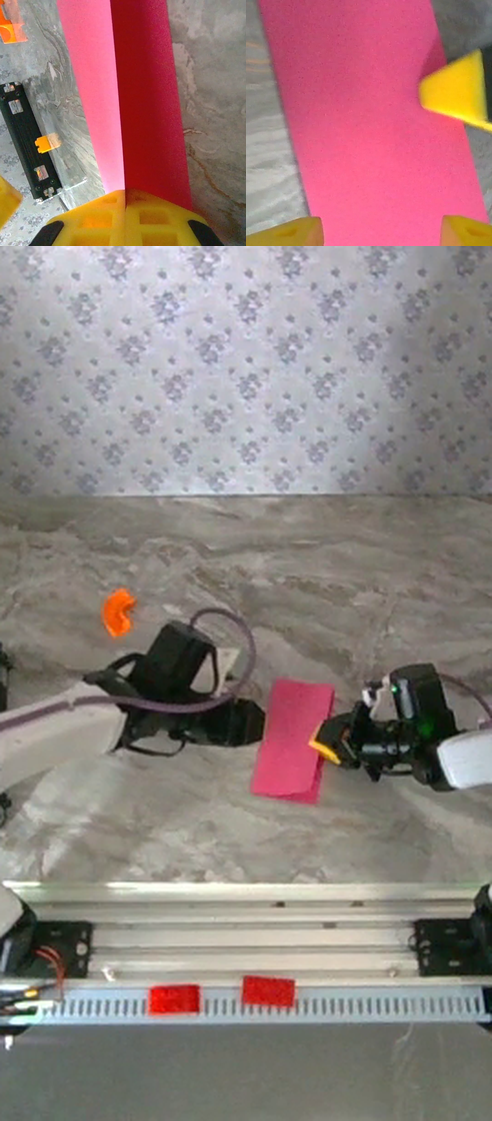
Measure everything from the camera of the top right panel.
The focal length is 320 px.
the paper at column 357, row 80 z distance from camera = 17.8 cm
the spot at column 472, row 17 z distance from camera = 22.9 cm
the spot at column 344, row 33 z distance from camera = 17.2 cm
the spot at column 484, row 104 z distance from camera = 15.4 cm
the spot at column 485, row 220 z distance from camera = 24.1 cm
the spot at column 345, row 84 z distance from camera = 17.4 cm
